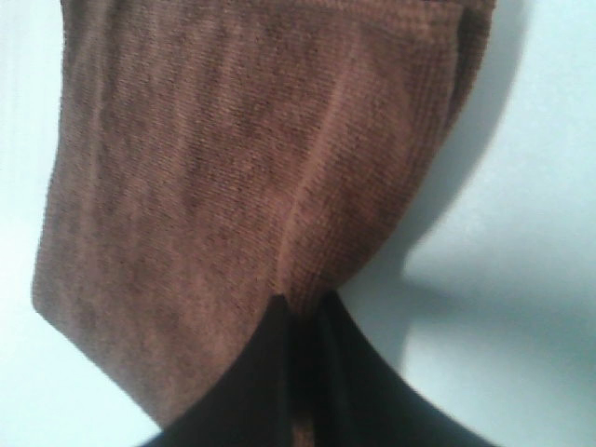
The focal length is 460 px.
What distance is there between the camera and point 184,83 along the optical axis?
153 mm

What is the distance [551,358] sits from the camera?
0.105 meters

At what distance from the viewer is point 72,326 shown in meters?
0.212

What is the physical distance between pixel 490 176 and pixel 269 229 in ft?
0.195

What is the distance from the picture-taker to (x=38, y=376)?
0.256 metres

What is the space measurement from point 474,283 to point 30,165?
21.9 centimetres

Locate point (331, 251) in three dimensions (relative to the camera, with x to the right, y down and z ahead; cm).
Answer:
(0.8, 1.1, 11.1)

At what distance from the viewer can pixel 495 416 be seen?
0.114 metres

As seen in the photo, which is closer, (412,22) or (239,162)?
(412,22)

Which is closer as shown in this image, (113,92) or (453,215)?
(453,215)

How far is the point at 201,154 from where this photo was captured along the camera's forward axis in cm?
14.9

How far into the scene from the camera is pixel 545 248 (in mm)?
103

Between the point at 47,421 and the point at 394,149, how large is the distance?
255 mm

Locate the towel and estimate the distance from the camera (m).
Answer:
(224, 158), 0.143 m

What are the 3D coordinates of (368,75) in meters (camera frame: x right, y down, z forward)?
(0.016, -0.030, 0.107)

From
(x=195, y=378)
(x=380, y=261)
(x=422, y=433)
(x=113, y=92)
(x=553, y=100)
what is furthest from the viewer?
(x=113, y=92)

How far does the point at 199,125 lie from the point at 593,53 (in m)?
0.106

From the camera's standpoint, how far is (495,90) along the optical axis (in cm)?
10.5
